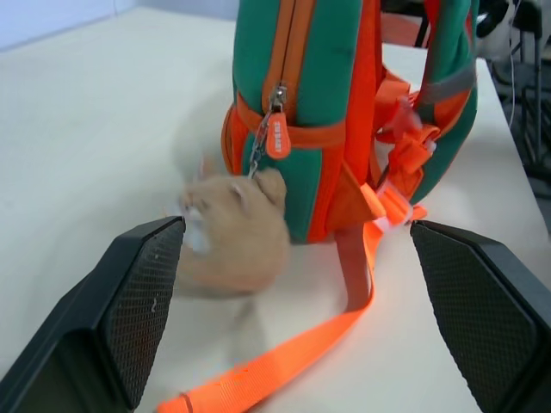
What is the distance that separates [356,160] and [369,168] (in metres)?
0.022

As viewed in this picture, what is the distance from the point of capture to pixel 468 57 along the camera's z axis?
0.700 feet

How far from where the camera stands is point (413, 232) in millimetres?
107

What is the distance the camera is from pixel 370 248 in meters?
0.261

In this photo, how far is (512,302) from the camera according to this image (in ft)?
0.205

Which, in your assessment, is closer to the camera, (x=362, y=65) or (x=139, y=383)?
(x=139, y=383)

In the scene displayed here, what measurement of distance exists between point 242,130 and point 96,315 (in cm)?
18.1

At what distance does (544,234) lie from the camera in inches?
12.04

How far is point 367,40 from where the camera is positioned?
7.36 inches

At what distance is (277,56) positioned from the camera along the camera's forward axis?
0.629ft

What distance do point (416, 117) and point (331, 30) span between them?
0.095m

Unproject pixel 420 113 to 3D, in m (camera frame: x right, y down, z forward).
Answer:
(0.101, -0.066, 0.235)

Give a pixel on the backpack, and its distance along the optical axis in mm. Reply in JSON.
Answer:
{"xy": [336, 103], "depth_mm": 198}

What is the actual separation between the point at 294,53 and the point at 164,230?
14.1 cm

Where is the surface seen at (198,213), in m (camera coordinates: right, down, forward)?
(-0.041, 0.003, 0.179)

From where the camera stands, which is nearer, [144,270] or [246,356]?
[144,270]

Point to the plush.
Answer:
(237, 233)

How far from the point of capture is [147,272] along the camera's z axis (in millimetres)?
75
